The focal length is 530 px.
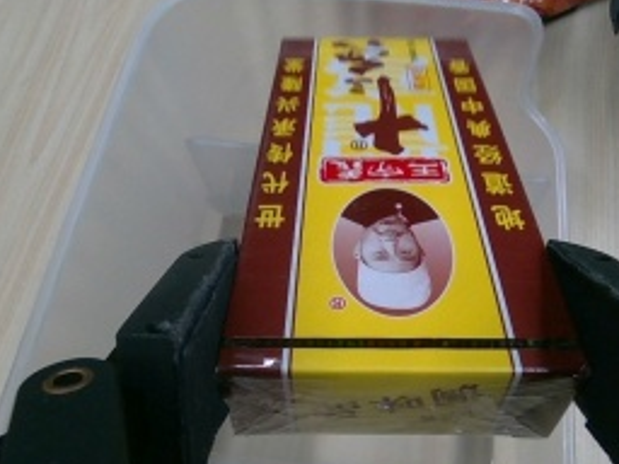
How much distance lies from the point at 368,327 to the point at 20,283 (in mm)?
205

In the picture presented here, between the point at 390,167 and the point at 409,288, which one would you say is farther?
the point at 390,167

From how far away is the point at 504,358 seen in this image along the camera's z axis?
7.7 cm

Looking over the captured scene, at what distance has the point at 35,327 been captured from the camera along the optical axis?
130 millimetres

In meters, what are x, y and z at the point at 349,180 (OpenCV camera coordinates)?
(0.008, -0.011, 0.109)

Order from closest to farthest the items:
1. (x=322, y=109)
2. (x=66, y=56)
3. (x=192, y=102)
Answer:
(x=322, y=109) < (x=192, y=102) < (x=66, y=56)

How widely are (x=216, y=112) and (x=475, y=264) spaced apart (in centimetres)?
14.8

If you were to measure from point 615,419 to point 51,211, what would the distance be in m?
0.243

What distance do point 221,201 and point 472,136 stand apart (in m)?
0.127

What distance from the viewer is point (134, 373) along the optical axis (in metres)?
0.067

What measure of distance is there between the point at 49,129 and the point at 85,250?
0.492 ft

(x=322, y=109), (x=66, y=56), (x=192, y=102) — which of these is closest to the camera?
(x=322, y=109)

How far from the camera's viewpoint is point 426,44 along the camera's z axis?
17.4 centimetres

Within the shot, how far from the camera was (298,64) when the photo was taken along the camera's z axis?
6.57 inches

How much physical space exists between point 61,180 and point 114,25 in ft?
0.312

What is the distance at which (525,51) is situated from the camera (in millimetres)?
173

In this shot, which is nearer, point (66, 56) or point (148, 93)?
point (148, 93)

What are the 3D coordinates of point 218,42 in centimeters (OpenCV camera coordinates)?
(-3.1, -6.6, 18.7)

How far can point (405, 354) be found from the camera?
0.078 m

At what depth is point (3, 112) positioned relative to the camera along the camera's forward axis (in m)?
0.274

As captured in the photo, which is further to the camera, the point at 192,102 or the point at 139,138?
the point at 192,102

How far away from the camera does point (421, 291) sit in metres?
0.086

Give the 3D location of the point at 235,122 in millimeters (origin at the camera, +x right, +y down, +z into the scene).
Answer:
(-30, -45, 221)
